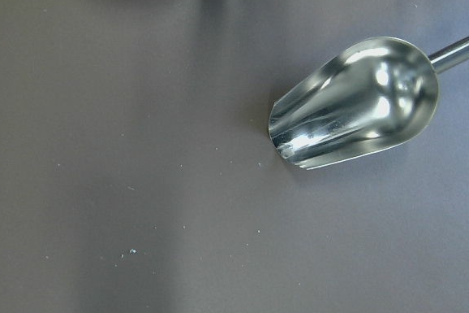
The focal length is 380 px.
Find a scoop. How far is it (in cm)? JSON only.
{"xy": [370, 99], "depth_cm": 33.9}
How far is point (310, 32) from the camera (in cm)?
37.2
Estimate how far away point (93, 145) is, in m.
0.357
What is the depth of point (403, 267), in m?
0.354
